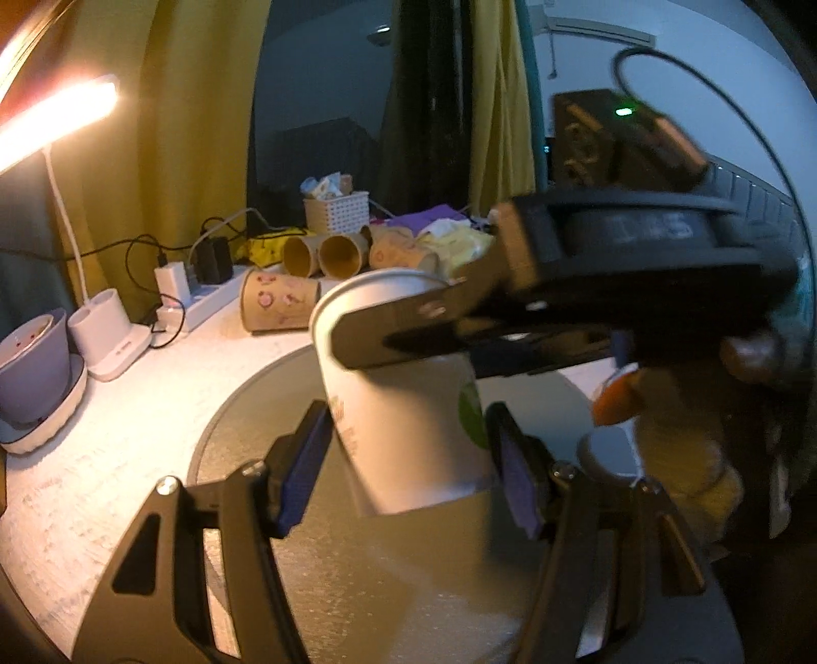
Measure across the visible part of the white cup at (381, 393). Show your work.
Physical span ≈ 5.3 cm
Endpoints: (330, 407), (472, 370)
Span in the image = √((472 - 330)² + (407 - 370)²) = 147 px
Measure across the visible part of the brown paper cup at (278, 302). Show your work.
Physical span ≈ 6.1 cm
Endpoints: (274, 330), (283, 274)
Span in the image = √((283 - 274)² + (330 - 274)²) = 57 px
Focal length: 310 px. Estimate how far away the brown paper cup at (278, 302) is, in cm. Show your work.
Depth = focal length · physical span / span in the image = 310 · 6.1 / 57 = 33.2 cm
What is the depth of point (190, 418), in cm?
21.2
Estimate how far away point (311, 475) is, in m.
0.09
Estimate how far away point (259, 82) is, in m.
0.41
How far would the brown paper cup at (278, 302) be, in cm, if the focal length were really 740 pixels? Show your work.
Depth = focal length · physical span / span in the image = 740 · 6.1 / 57 = 79.2 cm
